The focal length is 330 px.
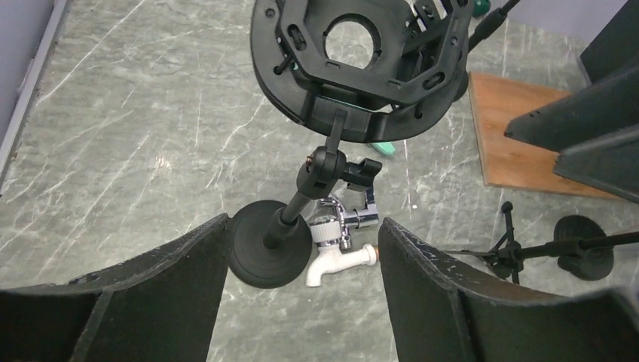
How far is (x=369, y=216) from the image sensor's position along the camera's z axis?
43.7 centimetres

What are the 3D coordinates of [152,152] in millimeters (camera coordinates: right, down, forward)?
(-212, -39, 413)

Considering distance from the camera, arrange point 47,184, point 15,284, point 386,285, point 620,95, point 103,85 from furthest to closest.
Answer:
1. point 103,85
2. point 47,184
3. point 15,284
4. point 620,95
5. point 386,285

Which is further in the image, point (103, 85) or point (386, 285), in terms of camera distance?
point (103, 85)

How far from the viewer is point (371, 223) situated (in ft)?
1.447

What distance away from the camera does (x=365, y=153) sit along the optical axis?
496 mm

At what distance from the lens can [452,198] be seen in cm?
51.3

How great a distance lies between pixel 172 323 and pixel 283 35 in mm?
115

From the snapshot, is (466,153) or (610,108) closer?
(610,108)

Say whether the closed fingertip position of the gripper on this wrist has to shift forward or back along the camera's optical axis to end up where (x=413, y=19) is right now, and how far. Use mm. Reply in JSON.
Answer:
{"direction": "forward", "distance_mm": 31}

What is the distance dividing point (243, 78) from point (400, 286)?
44.2 centimetres

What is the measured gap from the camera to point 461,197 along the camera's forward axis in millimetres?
519

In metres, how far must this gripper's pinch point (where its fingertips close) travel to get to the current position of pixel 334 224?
0.271

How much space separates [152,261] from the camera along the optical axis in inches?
3.51

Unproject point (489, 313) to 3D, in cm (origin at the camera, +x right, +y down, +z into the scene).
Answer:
(2.8, 2.1, 5.2)

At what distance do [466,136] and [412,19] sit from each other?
1.418 ft

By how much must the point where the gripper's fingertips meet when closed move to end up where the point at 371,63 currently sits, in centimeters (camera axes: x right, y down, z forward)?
(3.7, -8.6, 3.8)

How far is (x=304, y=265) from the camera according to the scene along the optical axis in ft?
1.345

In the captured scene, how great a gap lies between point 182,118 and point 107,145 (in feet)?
0.316

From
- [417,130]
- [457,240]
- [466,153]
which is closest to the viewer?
[417,130]

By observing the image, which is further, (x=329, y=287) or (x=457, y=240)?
(x=457, y=240)

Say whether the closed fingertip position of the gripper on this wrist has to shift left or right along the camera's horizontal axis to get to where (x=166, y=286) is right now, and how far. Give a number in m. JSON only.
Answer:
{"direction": "left", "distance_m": 0.034}

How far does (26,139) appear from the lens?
14.96 inches

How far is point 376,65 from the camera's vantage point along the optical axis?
182mm

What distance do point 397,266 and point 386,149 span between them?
386 mm

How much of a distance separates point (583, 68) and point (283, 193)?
2.452ft

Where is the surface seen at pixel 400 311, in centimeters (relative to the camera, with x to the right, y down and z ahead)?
(2.7, 4.3, 10.8)
